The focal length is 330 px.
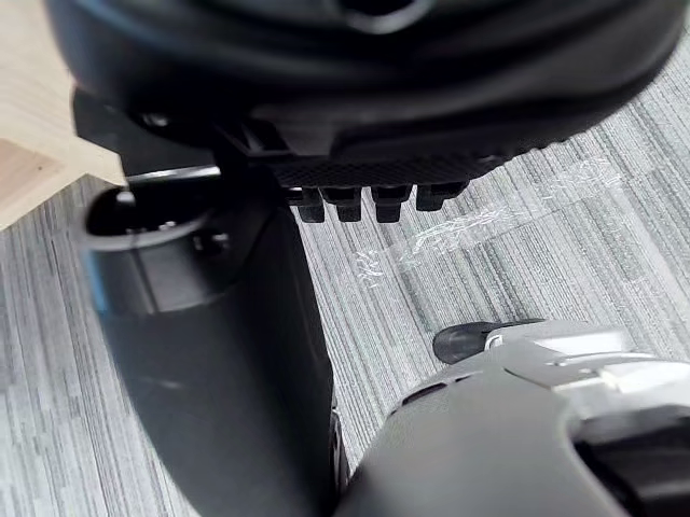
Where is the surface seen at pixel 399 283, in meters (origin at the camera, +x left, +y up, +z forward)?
(-0.089, -0.040, 0.606)

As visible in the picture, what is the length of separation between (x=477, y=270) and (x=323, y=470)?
0.548 meters

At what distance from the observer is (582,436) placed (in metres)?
0.079

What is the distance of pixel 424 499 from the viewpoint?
7.7cm

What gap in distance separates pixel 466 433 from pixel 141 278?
9.3 centimetres

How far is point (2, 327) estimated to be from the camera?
84.6 cm

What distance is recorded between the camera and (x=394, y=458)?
90mm

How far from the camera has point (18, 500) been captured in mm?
768

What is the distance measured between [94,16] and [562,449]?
0.394ft

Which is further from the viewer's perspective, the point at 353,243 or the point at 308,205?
the point at 353,243

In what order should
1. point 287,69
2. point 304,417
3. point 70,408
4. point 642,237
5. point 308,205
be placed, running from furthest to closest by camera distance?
point 70,408 → point 642,237 → point 308,205 → point 304,417 → point 287,69

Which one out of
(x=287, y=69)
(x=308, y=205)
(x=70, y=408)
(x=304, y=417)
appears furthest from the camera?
(x=70, y=408)

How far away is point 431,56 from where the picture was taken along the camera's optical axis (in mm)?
47

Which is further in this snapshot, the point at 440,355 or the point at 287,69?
the point at 440,355

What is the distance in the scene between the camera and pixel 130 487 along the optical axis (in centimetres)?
69.5

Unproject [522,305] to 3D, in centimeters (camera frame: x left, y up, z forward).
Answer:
(-28.6, -7.3, 54.7)

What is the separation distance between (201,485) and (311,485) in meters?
0.022

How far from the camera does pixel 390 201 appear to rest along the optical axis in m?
0.118

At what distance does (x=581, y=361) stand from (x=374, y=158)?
114 mm

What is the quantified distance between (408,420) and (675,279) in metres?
0.615

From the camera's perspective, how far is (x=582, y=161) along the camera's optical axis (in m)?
0.546

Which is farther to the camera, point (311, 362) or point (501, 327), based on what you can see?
point (501, 327)

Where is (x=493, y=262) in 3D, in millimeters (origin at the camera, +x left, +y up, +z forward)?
(-246, 0, 566)
